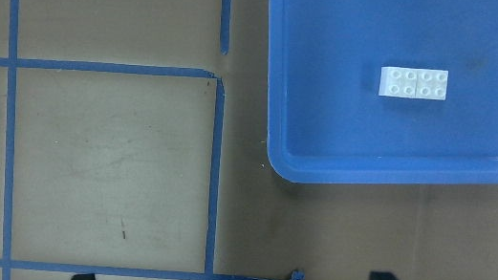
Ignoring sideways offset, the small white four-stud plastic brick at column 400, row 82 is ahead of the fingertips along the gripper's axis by 32.6 centimeters.
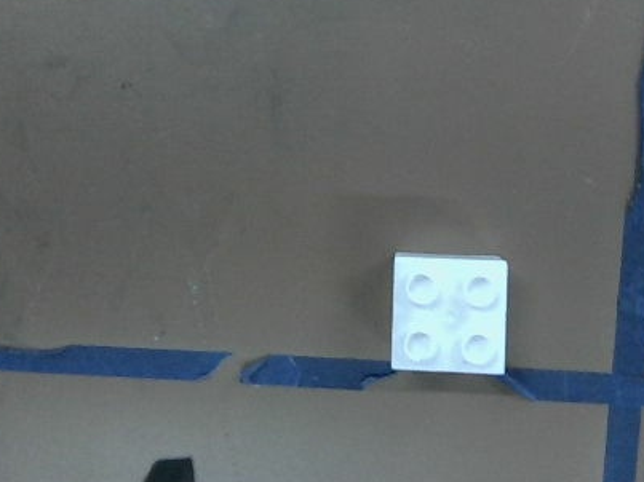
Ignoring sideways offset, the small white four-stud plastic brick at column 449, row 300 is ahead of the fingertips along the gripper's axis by 4.9 centimeters.
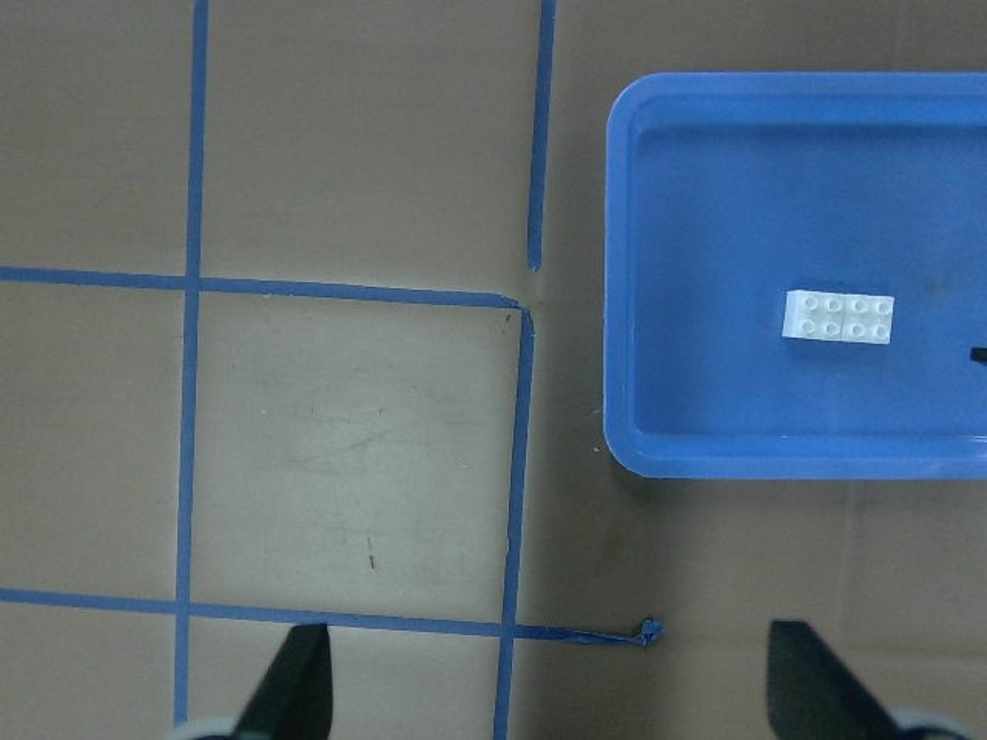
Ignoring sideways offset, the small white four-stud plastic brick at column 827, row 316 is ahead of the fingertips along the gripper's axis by 32.7 centimeters.
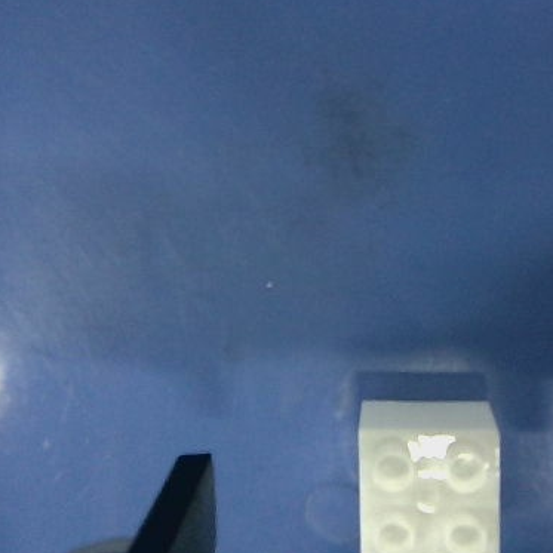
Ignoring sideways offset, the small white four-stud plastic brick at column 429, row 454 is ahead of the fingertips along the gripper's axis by 1.3 centimeters.
